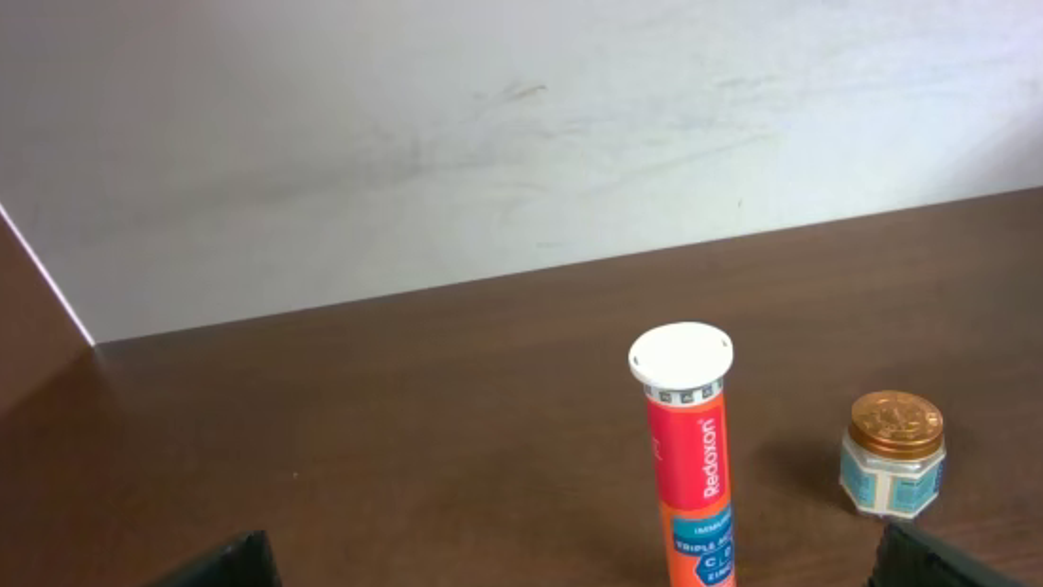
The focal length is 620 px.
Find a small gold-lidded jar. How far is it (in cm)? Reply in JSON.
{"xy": [892, 447], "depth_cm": 27.2}
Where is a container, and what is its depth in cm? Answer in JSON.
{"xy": [682, 353], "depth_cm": 20.0}
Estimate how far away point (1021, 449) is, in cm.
31.8
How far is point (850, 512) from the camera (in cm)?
30.3
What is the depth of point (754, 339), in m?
0.454
